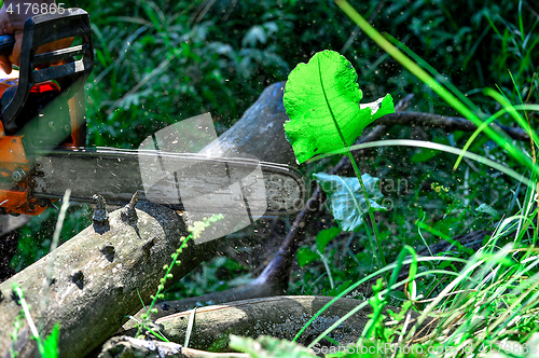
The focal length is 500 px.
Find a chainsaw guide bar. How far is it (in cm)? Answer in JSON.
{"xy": [170, 180], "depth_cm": 80.7}
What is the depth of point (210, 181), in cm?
80.2
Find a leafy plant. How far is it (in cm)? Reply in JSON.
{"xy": [330, 113], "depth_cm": 70.8}
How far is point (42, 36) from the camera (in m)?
0.76
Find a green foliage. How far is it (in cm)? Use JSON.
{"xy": [168, 269], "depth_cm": 60.1}
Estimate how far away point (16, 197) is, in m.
0.86
